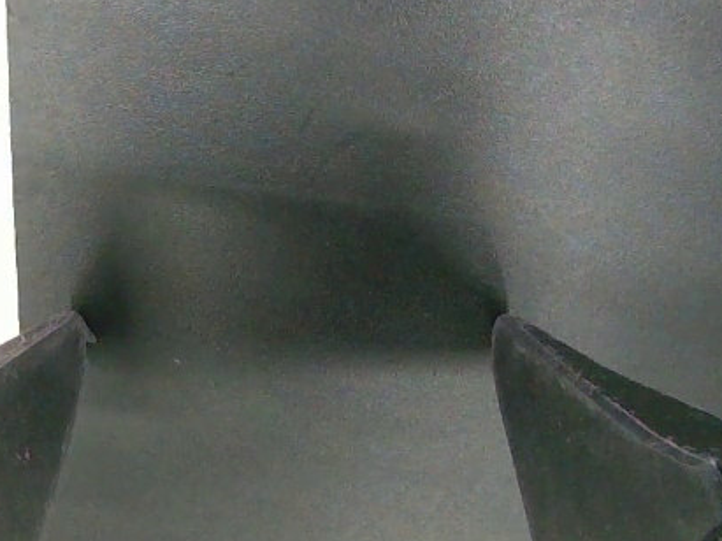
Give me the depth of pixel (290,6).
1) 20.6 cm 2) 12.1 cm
2

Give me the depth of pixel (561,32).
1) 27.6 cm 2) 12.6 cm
2

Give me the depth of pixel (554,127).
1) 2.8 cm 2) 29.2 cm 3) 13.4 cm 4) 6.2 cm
3

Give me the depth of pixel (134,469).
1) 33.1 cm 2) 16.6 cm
2

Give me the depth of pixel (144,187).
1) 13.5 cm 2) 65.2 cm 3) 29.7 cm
1

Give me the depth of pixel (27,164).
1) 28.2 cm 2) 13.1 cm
2

